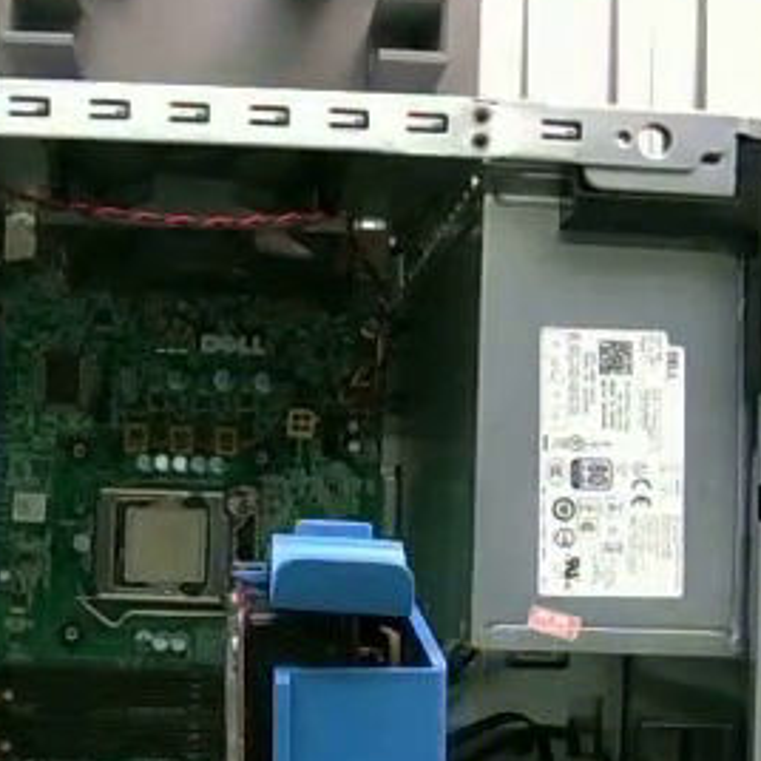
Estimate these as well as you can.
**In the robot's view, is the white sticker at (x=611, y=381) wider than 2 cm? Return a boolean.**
True

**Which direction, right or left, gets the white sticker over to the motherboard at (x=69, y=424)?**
left

